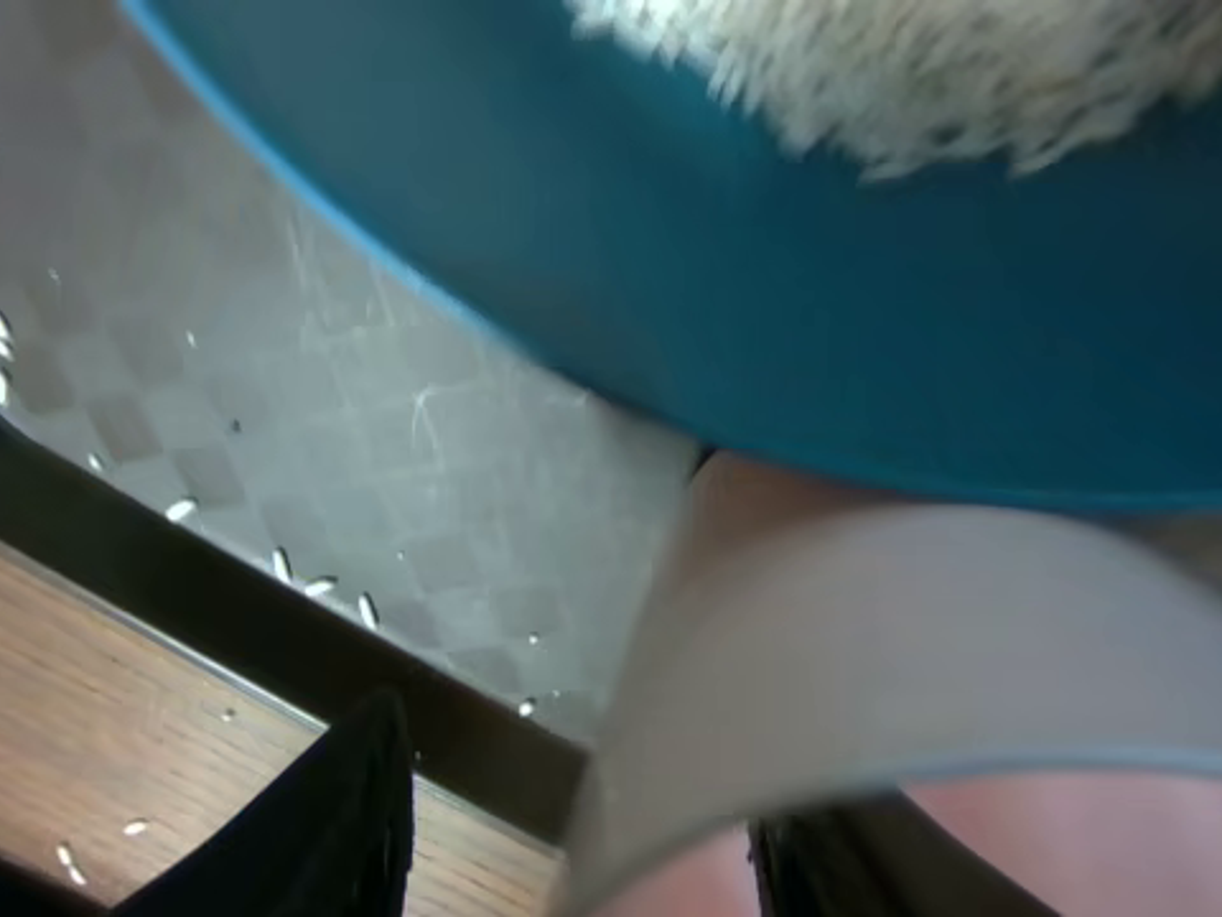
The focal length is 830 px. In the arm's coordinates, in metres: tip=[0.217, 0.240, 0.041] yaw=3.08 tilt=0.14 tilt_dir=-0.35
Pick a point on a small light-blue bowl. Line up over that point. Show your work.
Small light-blue bowl: at (1070, 340)
Going straight down, the gripper lands at: (605, 548)
Error right in the picture: about 0.055 m
Error up in the picture: about 0.045 m
Picture right, in the arm's axes = (cos(yaw), sin(yaw)) = (cos(3.08), sin(3.08)) = (-0.998, 0.062)
Picture up, in the arm's axes = (-sin(yaw), cos(yaw)) = (-0.062, -0.998)
Move = error right * picture right + error up * picture up = 0.055 * (-0.998, 0.062) + 0.045 * (-0.062, -0.998) = (-0.058, -0.041) m
New position = tip + move = (0.217, 0.240) + (-0.058, -0.041) = (0.159, 0.199) m
Distance to move = sqrt((-0.058)^2 + (-0.041)^2) = 0.071 m
Lined up before the move (within 0.02 m)? 0.071 >= 0.02, so no
